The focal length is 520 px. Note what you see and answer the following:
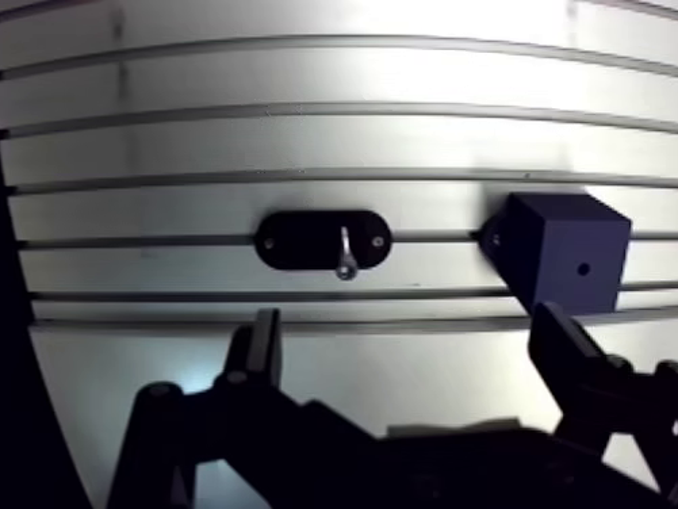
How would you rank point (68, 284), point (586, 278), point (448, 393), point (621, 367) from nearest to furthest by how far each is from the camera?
point (621, 367) → point (586, 278) → point (68, 284) → point (448, 393)

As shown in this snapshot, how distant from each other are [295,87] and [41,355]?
33.2cm

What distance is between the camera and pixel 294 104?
37.1 centimetres

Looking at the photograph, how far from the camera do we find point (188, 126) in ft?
1.206

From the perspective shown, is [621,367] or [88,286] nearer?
[621,367]

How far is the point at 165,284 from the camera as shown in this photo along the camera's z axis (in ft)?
1.354

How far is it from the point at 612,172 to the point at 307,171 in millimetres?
254

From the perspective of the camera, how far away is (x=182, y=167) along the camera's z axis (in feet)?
1.240

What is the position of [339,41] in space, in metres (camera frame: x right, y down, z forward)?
(0.001, -0.154, 0.355)

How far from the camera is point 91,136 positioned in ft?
1.197

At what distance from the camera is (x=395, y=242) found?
1.337 ft

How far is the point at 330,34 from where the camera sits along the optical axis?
1.136 feet

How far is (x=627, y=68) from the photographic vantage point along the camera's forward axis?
36.0 cm

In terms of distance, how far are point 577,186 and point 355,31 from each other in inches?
8.51

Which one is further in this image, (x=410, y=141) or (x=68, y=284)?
(x=68, y=284)

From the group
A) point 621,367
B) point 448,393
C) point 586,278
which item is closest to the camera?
point 621,367

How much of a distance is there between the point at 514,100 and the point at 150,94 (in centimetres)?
27.4

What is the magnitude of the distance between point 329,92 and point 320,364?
22.2 cm

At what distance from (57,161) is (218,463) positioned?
0.319 metres

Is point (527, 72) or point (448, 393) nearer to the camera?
point (527, 72)

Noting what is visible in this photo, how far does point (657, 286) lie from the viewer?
436 millimetres

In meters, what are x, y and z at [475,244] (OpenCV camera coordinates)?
(0.110, -0.008, 0.410)

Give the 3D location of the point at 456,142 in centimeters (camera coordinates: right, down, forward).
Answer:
(8.9, -8.4, 37.9)
